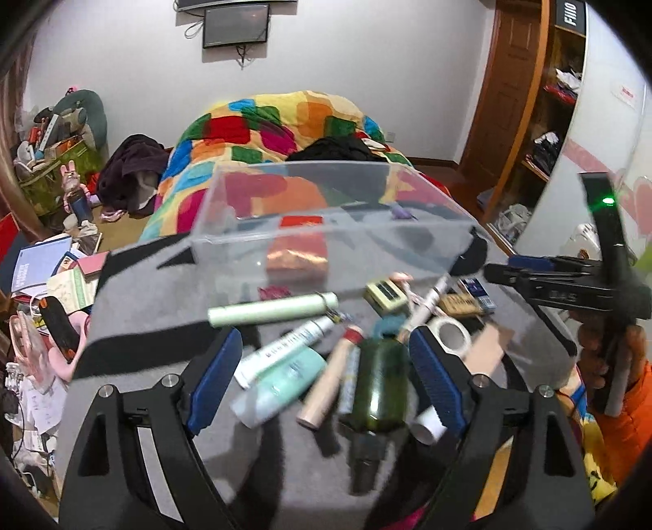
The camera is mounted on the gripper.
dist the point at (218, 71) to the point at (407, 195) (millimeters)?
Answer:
about 1583 mm
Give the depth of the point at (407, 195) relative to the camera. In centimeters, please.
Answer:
about 32.9 cm
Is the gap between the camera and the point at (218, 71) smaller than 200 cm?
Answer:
yes
